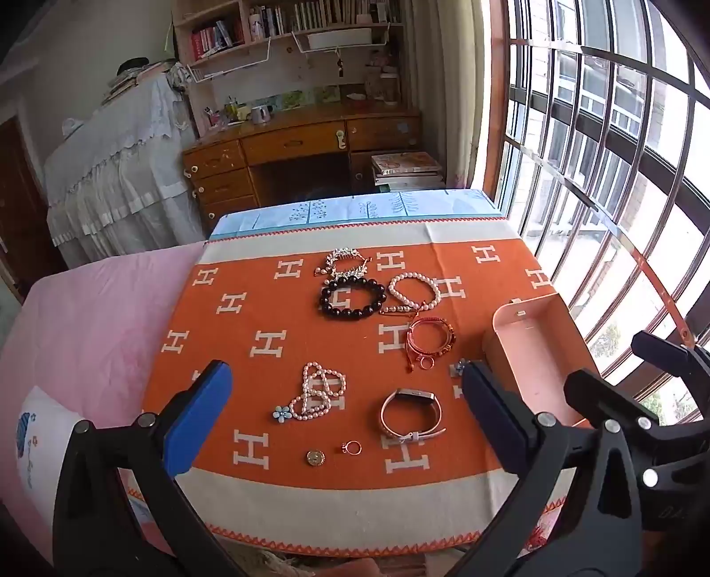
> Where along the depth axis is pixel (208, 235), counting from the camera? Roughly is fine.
154 cm from the camera.
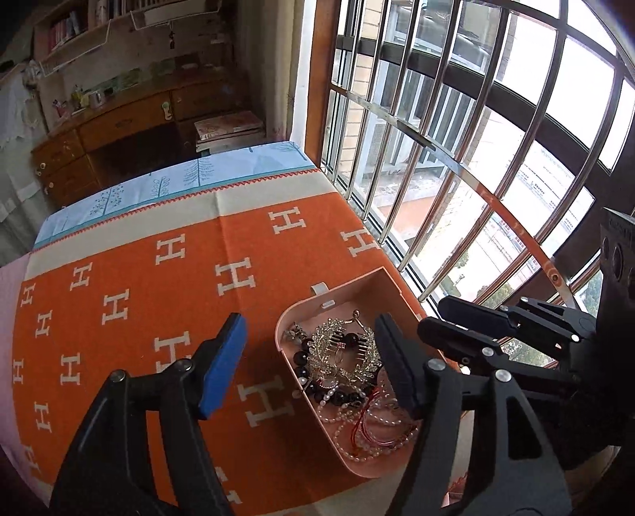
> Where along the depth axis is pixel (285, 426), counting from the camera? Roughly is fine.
19 cm from the camera.
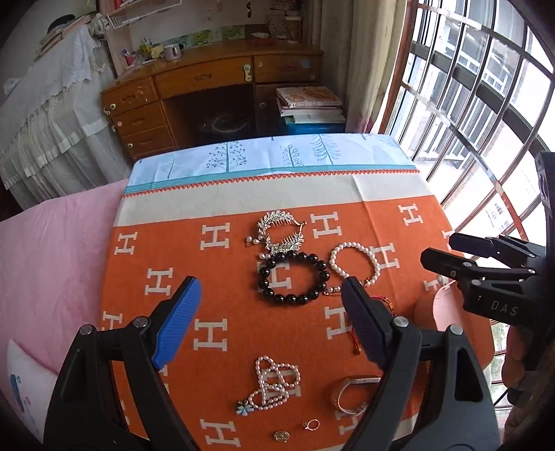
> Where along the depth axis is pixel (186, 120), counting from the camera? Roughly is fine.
117 cm from the camera.
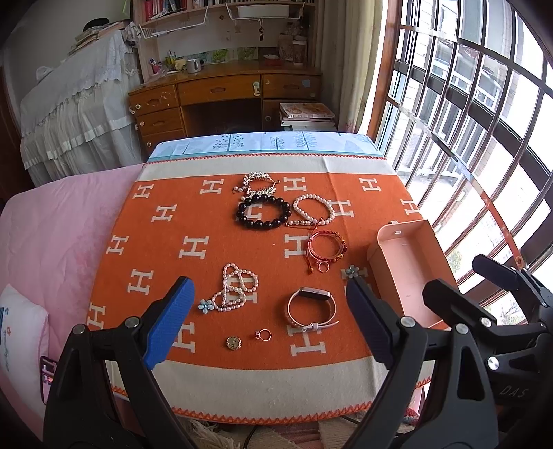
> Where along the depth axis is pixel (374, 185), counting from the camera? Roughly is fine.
44 cm from the camera.
